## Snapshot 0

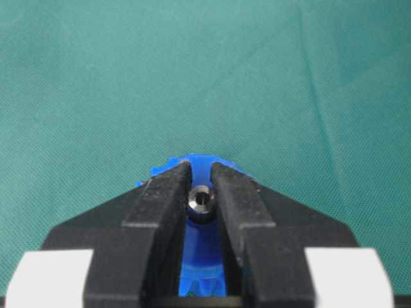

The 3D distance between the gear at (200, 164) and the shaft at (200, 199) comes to 19 millimetres.
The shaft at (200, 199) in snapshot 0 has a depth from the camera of 169 millimetres.
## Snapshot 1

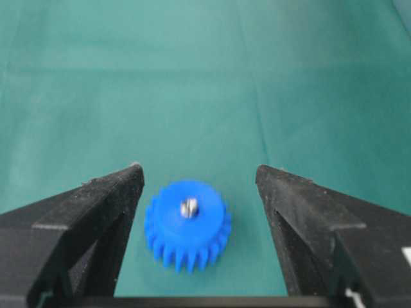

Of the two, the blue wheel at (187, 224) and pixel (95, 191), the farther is the blue wheel at (187, 224).
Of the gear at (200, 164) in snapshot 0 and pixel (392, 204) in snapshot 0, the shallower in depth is the gear at (200, 164) in snapshot 0.
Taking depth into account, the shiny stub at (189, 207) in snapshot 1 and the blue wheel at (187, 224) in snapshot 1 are 11 millimetres apart.
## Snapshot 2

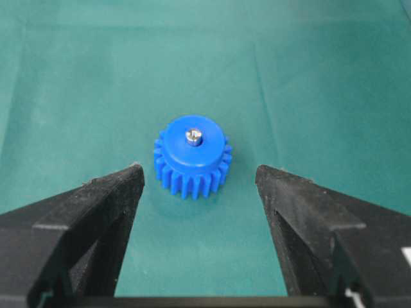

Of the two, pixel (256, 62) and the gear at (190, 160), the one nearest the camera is the gear at (190, 160).
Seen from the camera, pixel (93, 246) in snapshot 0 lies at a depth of 77 millimetres.
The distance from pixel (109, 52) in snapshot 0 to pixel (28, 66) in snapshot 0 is 45 millimetres.
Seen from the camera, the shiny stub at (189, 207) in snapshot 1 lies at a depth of 289 millimetres.
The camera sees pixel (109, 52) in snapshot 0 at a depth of 239 millimetres.
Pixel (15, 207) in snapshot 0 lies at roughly 201 millimetres from the camera.
